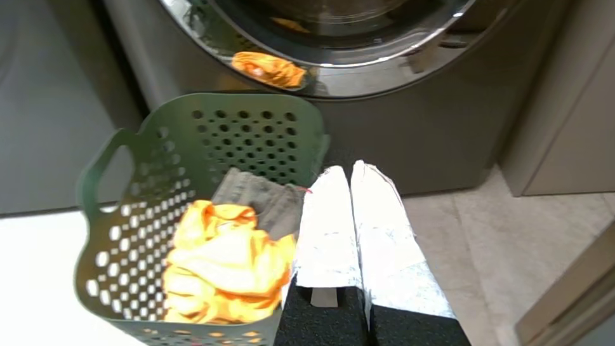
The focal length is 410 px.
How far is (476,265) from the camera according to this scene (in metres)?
0.79

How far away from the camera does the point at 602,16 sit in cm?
59.5

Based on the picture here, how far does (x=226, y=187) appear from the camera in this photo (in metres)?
0.72

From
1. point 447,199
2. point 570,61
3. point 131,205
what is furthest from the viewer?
point 447,199

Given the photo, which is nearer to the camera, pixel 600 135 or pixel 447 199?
pixel 600 135

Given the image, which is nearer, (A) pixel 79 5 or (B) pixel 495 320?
(A) pixel 79 5

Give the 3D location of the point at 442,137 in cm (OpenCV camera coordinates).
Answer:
(24.9, -6.6, 76.2)

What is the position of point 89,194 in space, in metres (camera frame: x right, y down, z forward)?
(-0.266, 0.026, 0.501)

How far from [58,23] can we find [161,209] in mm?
309

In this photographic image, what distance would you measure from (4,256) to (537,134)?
1.09m

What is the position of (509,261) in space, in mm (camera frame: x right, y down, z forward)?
(394, 174, 786)

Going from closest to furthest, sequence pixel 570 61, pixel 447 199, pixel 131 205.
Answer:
pixel 131 205 → pixel 570 61 → pixel 447 199

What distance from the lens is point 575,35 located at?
0.65m

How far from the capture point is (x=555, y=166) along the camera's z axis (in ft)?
2.63

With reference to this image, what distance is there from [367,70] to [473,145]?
296 millimetres

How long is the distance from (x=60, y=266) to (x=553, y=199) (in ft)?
3.42

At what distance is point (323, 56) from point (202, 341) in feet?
1.39

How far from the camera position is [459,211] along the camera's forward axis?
0.87 meters

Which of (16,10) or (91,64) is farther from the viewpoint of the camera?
(91,64)

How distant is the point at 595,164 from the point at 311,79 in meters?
0.60

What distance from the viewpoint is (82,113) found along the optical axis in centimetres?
72.4

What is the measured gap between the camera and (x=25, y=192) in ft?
2.77

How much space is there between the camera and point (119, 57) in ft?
2.26
